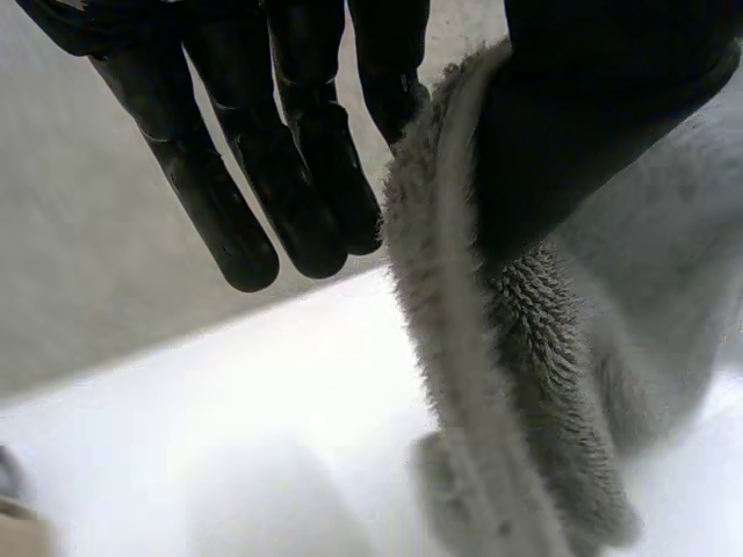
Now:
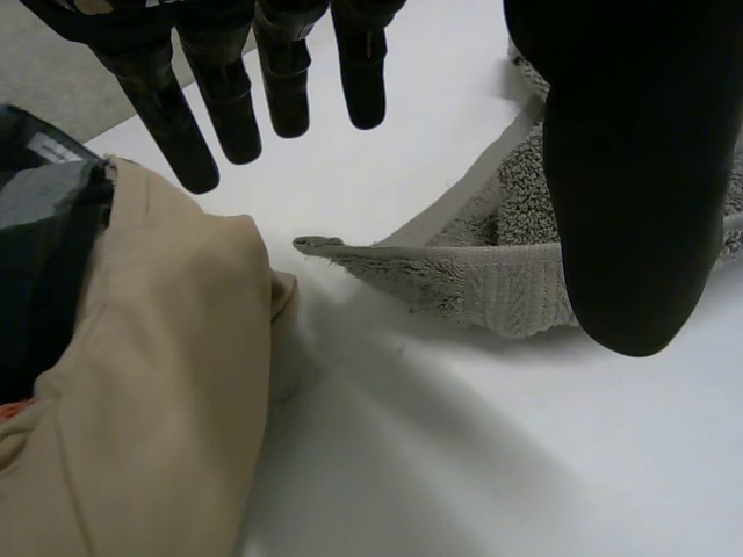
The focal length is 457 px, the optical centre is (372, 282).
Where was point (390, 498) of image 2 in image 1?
out of view
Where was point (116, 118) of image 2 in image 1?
[97, 366]
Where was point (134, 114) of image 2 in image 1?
[115, 363]
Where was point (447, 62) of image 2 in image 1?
[380, 420]
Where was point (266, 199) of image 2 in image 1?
out of view
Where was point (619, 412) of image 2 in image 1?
out of view
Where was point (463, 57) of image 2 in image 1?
[396, 419]
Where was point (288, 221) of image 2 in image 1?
out of view
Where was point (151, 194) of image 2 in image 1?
out of view
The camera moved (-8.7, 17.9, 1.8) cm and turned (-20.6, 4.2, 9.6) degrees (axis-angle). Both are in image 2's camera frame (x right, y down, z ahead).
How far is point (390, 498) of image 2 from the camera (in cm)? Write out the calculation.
Same point in image 1: out of view, so can't triangulate
Depth ≈ 19.4 cm
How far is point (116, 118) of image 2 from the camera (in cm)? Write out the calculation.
Same point in image 1: (97, 366)
Lens distortion: small
With the camera's turn undone = (97, 366) rotated by (20.6, -4.2, -9.6) degrees = (60, 250)
Parallax in y = 250 - 118 = 132 px
Pixels from centre = 250 - 282 = -32 px
Depth = (focal length × move down - pixels from centre × move ahead) / parallax = (457 × 17.9 - (-32) × 1.8) / 132 = (8180.3 - (-57.6)) / 132 = 8237.9 / 132 = 62.4 cm
